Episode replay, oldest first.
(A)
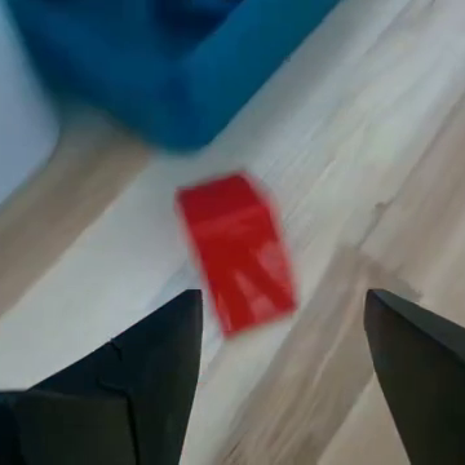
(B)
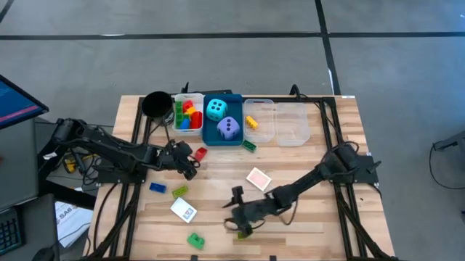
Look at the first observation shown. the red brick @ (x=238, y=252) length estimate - 6.2 centimetres
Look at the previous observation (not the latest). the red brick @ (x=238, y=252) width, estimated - 3.0 centimetres
